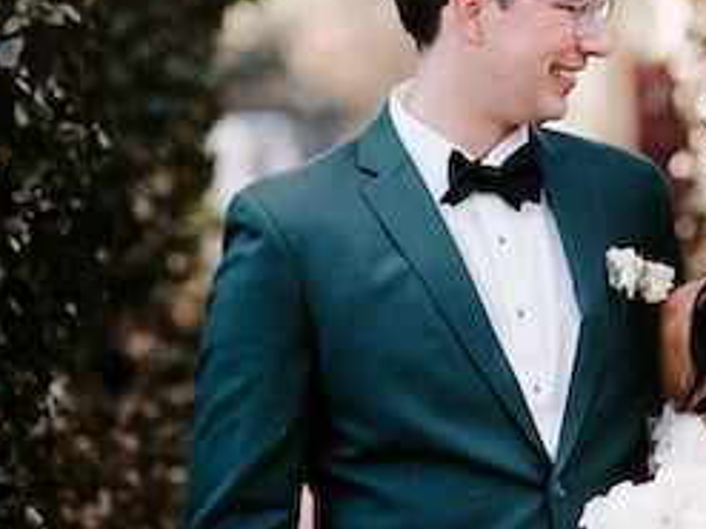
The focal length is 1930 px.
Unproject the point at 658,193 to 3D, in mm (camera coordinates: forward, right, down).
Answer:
(3161, 504, -119)

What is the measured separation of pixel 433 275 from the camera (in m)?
2.85

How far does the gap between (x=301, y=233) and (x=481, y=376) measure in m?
0.34

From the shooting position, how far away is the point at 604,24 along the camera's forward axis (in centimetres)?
297

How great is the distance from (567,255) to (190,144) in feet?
12.7

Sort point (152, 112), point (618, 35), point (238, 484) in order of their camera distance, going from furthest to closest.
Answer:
point (618, 35), point (152, 112), point (238, 484)

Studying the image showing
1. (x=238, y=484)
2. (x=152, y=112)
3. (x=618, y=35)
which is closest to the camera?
(x=238, y=484)

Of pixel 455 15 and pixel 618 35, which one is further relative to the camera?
pixel 618 35

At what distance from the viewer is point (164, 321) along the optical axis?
760cm

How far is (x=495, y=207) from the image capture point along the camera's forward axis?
117 inches

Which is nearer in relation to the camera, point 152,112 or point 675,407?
point 675,407

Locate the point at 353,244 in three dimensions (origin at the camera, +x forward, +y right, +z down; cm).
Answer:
(287, 0, -3)

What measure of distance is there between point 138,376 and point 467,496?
424 cm

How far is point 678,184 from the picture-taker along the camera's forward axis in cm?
914

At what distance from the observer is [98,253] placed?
436 centimetres

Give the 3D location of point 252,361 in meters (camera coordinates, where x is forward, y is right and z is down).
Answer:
(2.80, -0.14, 0.14)

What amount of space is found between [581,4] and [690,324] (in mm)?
549

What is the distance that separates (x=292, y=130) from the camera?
3642 centimetres

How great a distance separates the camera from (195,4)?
627 cm

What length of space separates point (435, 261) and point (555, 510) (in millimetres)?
407

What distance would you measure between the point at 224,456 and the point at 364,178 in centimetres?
48

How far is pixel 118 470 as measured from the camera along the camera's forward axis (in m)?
6.01
